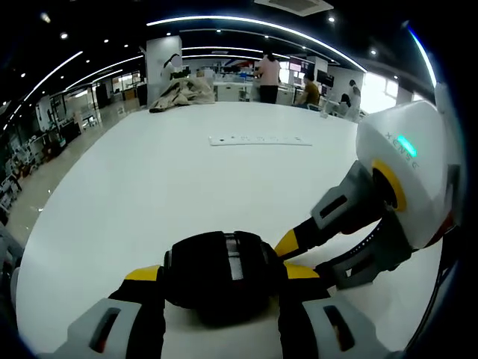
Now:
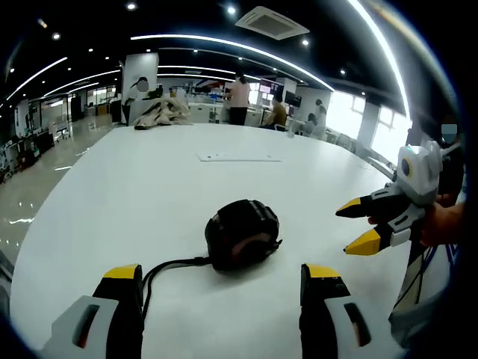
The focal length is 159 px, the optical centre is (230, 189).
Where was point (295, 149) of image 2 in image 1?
[329, 132]
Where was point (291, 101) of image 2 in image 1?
[323, 80]
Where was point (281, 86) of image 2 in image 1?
[312, 64]
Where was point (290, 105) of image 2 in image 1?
[322, 84]
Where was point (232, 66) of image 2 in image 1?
[260, 45]
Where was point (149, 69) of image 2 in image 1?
[173, 52]
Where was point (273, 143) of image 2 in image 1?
[304, 124]
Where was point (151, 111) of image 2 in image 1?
[170, 92]
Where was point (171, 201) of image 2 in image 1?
[162, 201]
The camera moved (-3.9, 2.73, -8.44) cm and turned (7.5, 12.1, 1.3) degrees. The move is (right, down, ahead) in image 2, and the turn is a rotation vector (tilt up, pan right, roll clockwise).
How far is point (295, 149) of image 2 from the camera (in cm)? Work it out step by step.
Match in image 1: (329, 132)
Lens distortion: too large to triangulate
Depth ≈ 77.0 cm
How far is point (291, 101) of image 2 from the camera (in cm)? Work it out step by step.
Match in image 1: (323, 80)
Lens distortion: too large to triangulate
Depth ≈ 366.2 cm
